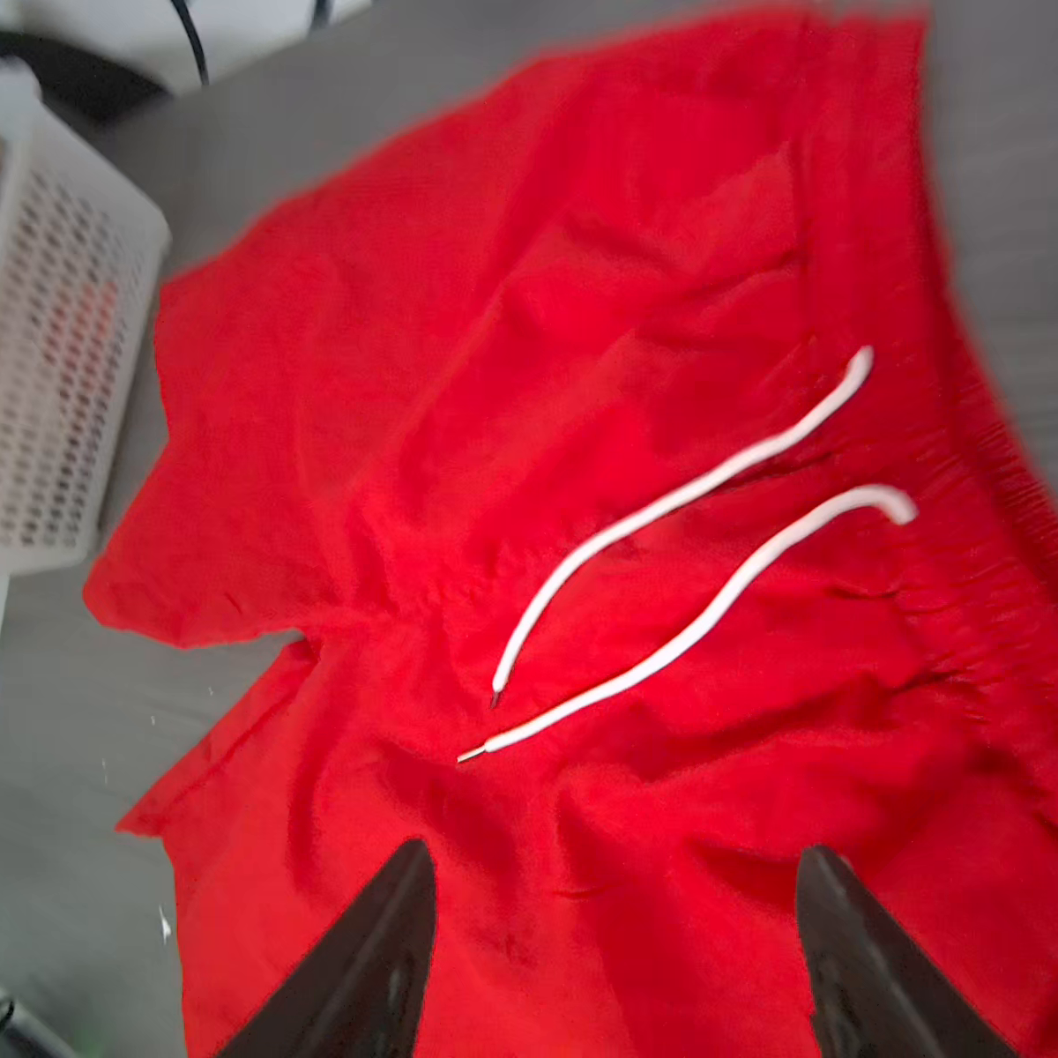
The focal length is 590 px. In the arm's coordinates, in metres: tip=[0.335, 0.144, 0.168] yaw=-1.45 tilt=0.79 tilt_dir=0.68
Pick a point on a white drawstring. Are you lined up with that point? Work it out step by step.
White drawstring: at (890, 501)
Spot straight below the gripper: (792, 747)
Offset right in the image ≈ 0.040 m
Offset up in the image ≈ 0.080 m
Image right, in the arm's axes = (cos(yaw), sin(yaw)) = (cos(-1.45), sin(-1.45)) = (0.121, -0.993)
Image up, in the arm's axes = (-sin(yaw), cos(yaw)) = (0.993, 0.121)
Move = offset right × image right + offset up × image up = 0.040 × (0.121, -0.993) + 0.080 × (0.993, 0.121) = (0.084, -0.030) m
Goal = tip + move = (0.335, 0.144) + (0.084, -0.030) = (0.419, 0.114) m
Distance to move = √(0.084² + (-0.030)²) = 0.089 m
Lined up (within 0.02 m)? 0.089 ≥ 0.02, so no
